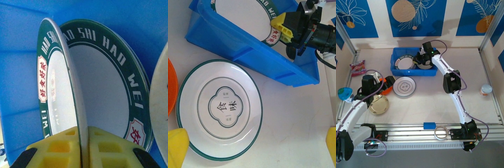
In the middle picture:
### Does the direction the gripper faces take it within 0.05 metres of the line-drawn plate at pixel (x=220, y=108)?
No

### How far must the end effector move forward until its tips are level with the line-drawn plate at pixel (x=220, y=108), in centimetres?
13.8 centimetres

